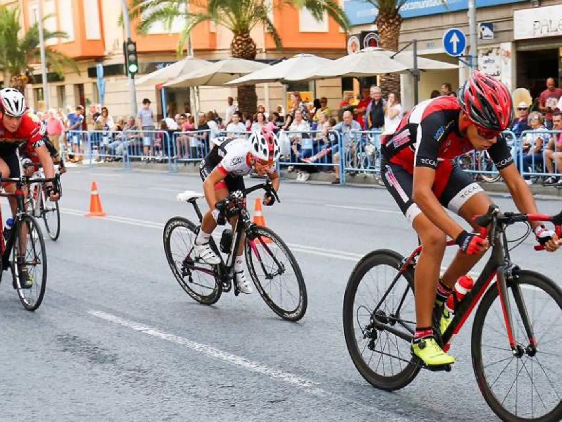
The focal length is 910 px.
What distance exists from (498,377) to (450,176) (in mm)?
1195

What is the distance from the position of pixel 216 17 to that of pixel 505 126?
26781 millimetres

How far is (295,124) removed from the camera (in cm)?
2135

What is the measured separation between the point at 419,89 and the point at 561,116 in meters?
17.5

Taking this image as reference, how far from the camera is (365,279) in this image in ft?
17.6

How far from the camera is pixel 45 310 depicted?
7.81 meters

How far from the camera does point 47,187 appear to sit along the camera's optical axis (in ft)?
27.8

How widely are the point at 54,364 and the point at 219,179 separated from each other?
195cm

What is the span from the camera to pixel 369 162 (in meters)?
19.0

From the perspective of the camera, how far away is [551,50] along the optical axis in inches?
1052

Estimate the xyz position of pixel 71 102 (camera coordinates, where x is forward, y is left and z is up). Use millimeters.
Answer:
(50544, 11706, 6075)

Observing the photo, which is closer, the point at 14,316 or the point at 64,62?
the point at 14,316

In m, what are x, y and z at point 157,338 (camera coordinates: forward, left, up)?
(6.71, 0.92, -0.94)

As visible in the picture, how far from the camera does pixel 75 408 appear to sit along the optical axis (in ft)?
16.9

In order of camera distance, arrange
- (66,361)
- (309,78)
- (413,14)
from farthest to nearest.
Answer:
(413,14), (309,78), (66,361)

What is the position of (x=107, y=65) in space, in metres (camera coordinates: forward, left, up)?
(46.84, 9.02, 7.55)

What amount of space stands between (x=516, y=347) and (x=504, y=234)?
1.83ft

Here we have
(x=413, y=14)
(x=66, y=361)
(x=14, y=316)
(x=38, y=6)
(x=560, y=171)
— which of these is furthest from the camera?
(x=38, y=6)

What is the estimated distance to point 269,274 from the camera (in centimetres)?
711

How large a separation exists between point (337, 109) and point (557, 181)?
3150 cm

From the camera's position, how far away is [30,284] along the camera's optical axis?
7801mm

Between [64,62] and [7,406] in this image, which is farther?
[64,62]

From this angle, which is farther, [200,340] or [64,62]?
[64,62]
